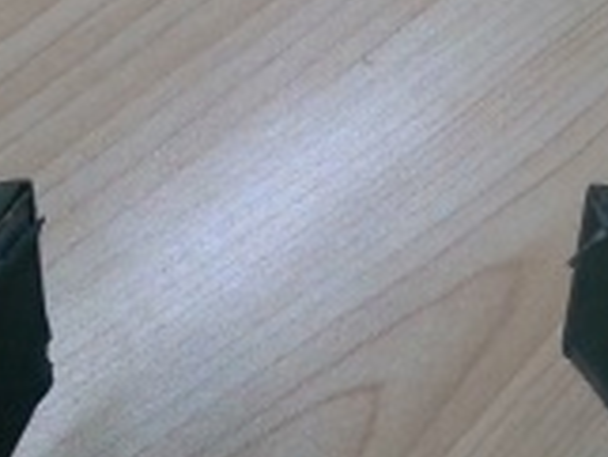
> What's the distance from my viewpoint to the spot at (251, 364) in m?
0.146
> Estimate depth: the spot at (470, 137). I need it in m.
0.176
> Between the spot at (398, 115) and the spot at (591, 326), which is further from where the shot was taken?
spot at (398, 115)
> the depth at the spot at (473, 43) in m?
0.188
> How far off is the spot at (224, 349) from whoever took this picture in m?
0.146
> How far does the spot at (368, 288) lie from the point of view of this shot in m?
0.156
> Judging from the image, how far is the spot at (251, 364) from the spot at (398, 115) in m?
0.063
> What is the Euclidean distance between the spot at (591, 326) and the spot at (368, 288) in m?
0.058
